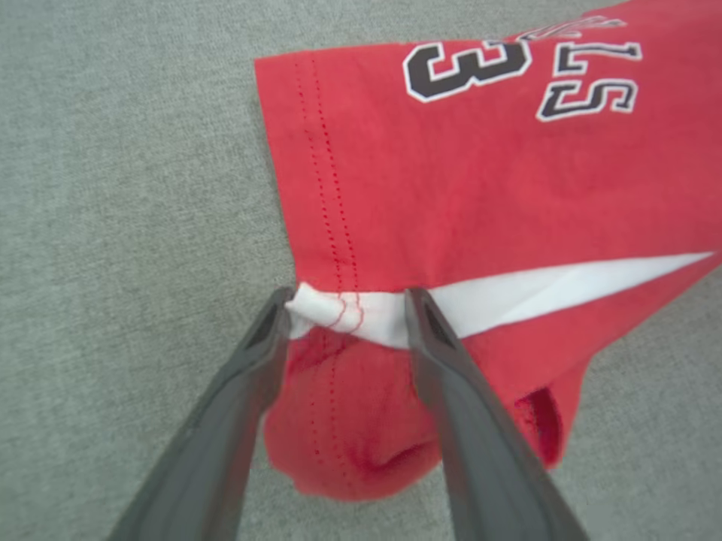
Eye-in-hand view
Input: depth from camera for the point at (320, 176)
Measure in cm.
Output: That's 10.7 cm.
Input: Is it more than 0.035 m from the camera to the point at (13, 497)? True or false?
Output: True.
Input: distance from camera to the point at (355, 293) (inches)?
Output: It's about 4.0 in away.
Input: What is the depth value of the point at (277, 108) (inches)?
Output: That's 4.4 in.
